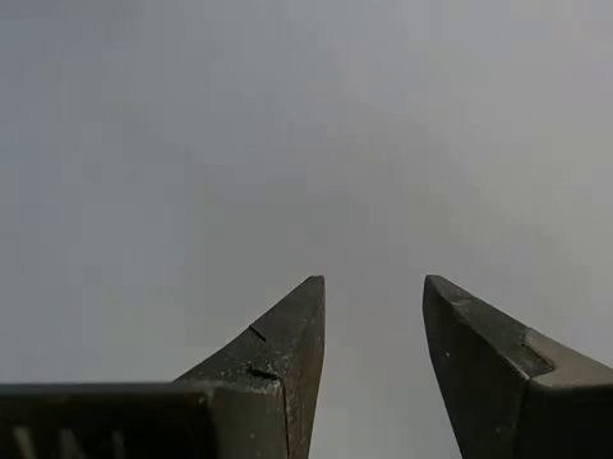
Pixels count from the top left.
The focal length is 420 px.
How much distance separates the camera from the surface at (253, 111) in centimeters?
Answer: Roughly 22.0 centimetres.
Find the depth of the surface at (262, 162). In centimeters, please.
Answer: Roughly 22.1 centimetres.
How far away does the surface at (611, 223) sit from the point where this was shot in centimeters?
Answer: Roughly 22.6 centimetres.
